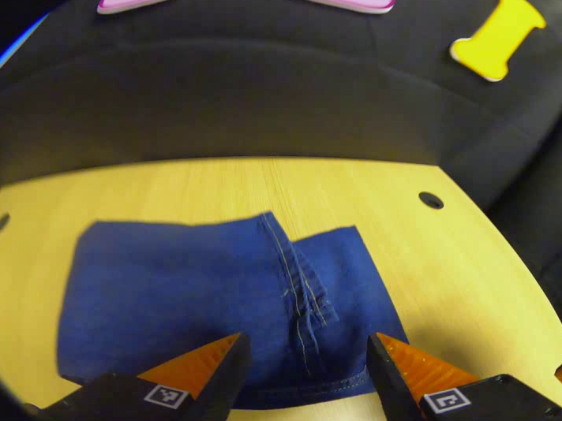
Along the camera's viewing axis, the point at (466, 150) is 15.1 inches out.
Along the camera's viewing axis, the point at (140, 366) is 5.5 inches out.
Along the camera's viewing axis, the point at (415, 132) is 13.5 inches out.
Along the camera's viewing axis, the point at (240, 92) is 10.0 inches out.
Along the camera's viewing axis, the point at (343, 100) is 11.1 inches out.
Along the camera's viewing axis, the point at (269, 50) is 8.4 inches out.
